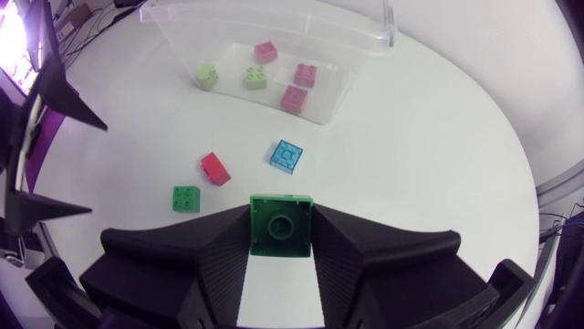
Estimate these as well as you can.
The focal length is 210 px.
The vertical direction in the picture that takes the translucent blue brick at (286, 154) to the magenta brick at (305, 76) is up.
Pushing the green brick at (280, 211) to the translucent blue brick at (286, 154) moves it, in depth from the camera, farther
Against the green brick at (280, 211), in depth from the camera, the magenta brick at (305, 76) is farther.
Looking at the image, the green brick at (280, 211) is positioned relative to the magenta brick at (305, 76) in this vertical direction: down.
